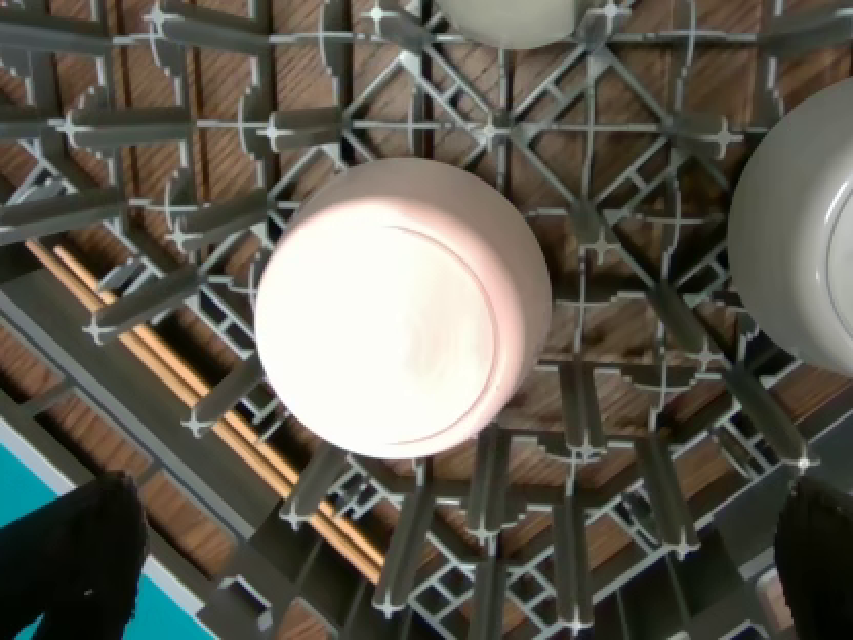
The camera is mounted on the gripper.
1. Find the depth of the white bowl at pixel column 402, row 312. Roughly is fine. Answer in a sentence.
The white bowl at pixel column 402, row 312 appears at a camera distance of 23 centimeters.
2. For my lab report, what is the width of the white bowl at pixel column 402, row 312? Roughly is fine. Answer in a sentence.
From the image, the width of the white bowl at pixel column 402, row 312 is estimated at 10 centimeters.
